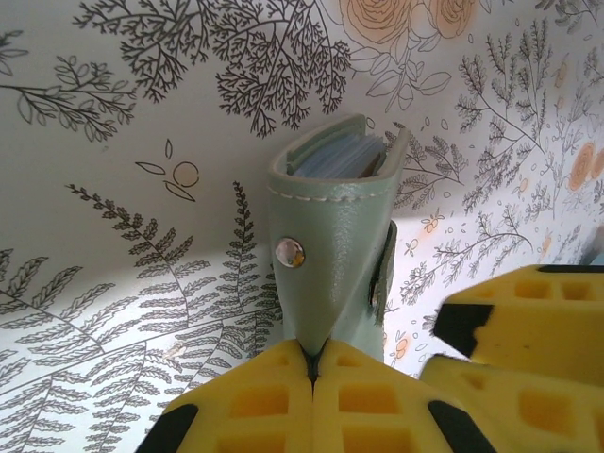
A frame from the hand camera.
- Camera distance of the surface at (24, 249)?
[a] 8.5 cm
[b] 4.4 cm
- [a]
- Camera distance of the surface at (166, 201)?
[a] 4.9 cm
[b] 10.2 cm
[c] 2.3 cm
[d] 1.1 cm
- [b]
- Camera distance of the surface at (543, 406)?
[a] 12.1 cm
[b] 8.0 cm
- [b]
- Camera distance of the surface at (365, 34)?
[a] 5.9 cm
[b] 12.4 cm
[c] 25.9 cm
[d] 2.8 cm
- [b]
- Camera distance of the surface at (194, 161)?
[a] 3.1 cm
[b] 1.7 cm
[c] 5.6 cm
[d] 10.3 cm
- [d]
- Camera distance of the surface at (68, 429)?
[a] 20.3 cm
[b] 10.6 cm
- [b]
